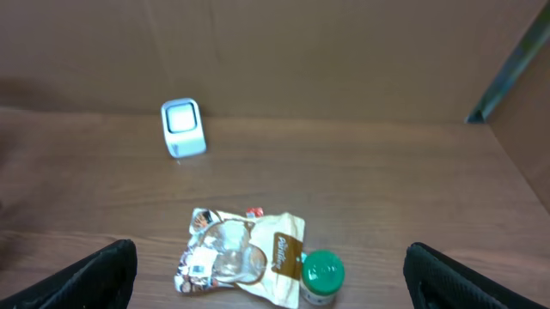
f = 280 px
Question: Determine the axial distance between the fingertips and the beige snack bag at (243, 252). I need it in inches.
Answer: Approx. 12.0 in.

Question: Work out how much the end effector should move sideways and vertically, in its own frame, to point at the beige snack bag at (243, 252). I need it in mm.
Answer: 54 mm to the left, 295 mm down.

